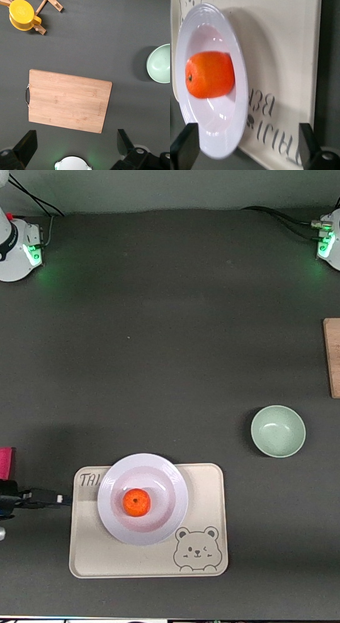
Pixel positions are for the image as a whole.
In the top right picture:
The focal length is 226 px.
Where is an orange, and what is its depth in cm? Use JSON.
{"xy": [209, 75], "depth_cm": 29.0}
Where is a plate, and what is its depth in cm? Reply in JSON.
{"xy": [223, 142], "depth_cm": 30.4}
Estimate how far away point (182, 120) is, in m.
0.504
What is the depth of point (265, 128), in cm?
28.0
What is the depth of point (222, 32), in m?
0.292
